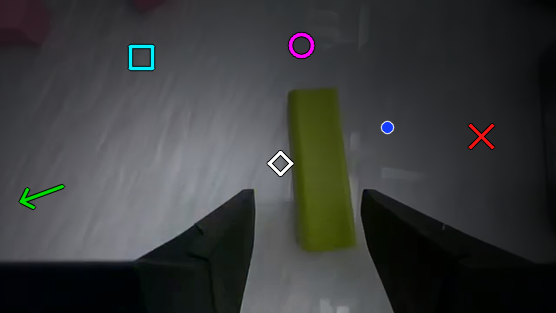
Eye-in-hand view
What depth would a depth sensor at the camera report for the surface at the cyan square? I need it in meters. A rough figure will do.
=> about 0.16m
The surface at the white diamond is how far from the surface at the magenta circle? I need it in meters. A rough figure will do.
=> about 0.07m
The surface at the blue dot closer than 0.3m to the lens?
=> yes
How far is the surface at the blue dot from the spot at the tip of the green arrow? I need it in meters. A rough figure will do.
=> about 0.20m
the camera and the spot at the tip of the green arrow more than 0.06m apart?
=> yes
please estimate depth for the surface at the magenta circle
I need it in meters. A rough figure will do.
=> about 0.17m
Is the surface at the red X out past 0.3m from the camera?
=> no
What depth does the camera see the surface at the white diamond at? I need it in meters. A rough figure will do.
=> about 0.15m
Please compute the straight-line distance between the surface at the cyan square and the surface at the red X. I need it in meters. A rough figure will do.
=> about 0.20m
